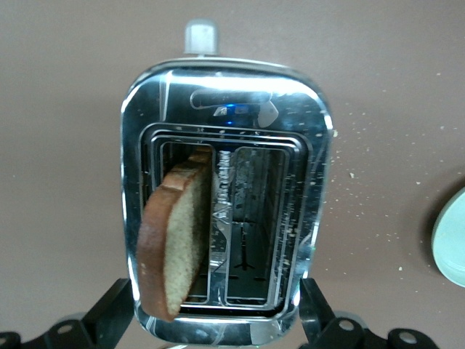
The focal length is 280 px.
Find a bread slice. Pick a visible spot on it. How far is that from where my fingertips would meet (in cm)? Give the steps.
Where the fingertips would meet: pixel (217, 284), depth ≈ 16.4 cm
Bread slice: pixel (175, 225), depth ≈ 18.7 cm
Forward = object depth - fingertip depth = 18.7 - 16.4 = 2.3 cm
Right of the fingertips ≈ -2.9 cm
Down from the fingertips ≈ -3.0 cm
Total distance = √(forward² + right² + down²) = √(2.3² + (-2.9)² + (-3.0)²) = 4.8 cm
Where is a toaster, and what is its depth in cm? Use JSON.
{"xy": [260, 115], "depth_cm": 18.6}
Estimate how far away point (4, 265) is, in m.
0.439
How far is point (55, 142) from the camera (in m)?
0.376
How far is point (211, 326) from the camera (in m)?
0.247
